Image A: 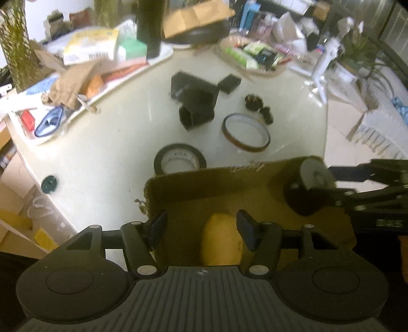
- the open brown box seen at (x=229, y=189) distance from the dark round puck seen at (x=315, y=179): 110 mm
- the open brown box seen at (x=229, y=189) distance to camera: 246 mm
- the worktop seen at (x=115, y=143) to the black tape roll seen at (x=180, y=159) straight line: 112 mm
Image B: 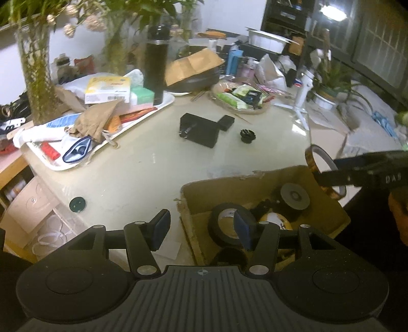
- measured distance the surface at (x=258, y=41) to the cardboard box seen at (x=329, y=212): 954 mm
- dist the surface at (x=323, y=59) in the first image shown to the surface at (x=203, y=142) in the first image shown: 523 mm
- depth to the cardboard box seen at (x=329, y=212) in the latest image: 256 mm
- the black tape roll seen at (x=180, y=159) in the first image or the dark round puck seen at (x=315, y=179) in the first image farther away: The black tape roll
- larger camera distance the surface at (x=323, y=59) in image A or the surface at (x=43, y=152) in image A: The surface at (x=323, y=59) in image A
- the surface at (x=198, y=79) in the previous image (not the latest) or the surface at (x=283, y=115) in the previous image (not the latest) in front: The surface at (x=198, y=79) in the previous image (not the latest)
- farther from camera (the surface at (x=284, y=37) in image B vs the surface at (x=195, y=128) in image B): The surface at (x=284, y=37) in image B
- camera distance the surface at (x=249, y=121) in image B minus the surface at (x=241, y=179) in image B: 290 mm
